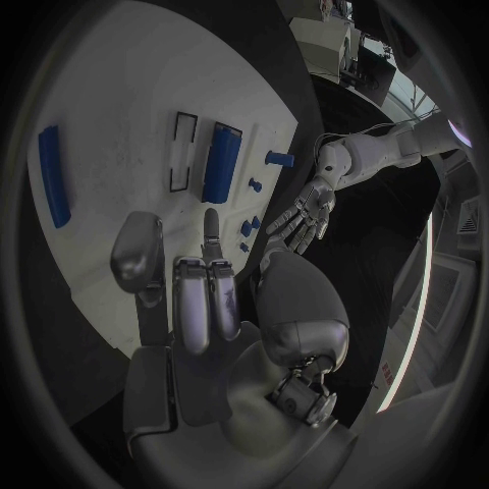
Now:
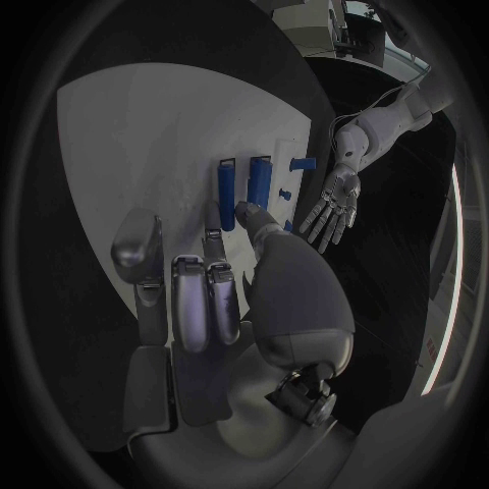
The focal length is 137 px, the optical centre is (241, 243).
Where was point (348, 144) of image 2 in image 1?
[330, 158]
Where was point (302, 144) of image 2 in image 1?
[283, 141]
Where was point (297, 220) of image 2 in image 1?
[266, 221]
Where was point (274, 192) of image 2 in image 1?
[244, 179]
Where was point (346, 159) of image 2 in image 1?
[326, 173]
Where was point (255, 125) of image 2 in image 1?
[232, 96]
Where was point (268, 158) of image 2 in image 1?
[239, 133]
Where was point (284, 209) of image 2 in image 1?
[254, 203]
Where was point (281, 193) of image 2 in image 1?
[251, 182]
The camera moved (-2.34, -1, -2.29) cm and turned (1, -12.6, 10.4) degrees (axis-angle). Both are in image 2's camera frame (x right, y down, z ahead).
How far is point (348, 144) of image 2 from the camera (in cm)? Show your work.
Same point in image 1: (330, 158)
Lens distortion: too large to triangulate
Depth by eye ≈ 28.1 cm
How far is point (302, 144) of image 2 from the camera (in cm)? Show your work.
Same point in image 1: (283, 141)
Lens distortion: too large to triangulate
Depth by eye ≈ 25.6 cm
